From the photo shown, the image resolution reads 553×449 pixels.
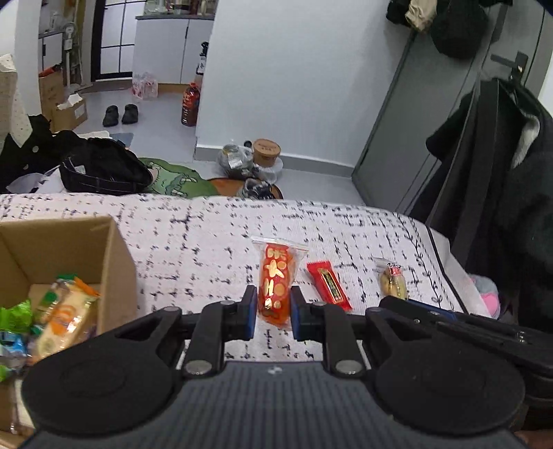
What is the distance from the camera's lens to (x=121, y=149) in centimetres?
90.7

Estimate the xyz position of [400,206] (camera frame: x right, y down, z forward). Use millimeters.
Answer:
(592, -115, 1100)

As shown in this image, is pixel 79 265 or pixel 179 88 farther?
pixel 179 88

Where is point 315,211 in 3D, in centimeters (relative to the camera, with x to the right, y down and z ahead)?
(6.5, -3.0, 39.7)

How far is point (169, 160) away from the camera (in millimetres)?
1248

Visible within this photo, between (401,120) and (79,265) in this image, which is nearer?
(79,265)

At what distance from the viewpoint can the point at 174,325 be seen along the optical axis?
3.32 inches

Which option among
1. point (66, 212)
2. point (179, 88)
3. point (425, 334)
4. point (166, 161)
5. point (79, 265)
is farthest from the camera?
point (179, 88)

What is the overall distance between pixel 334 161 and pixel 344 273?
1.251 meters

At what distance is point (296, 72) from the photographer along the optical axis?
41.44 inches

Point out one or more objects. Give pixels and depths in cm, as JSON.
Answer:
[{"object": "brown tub", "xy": [266, 150], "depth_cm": 118.8}, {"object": "cardboard box", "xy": [69, 249], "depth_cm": 19.6}, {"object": "orange-red snack packet", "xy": [278, 282], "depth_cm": 14.3}, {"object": "red bar packet", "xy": [328, 285], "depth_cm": 28.9}]

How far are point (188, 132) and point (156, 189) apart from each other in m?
0.606

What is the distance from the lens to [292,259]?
158 millimetres

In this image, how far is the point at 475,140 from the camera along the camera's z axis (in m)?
0.299

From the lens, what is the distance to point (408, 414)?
39 mm

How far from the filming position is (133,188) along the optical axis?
0.910 meters

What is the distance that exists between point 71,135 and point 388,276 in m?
1.557

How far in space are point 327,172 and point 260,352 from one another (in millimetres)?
1364
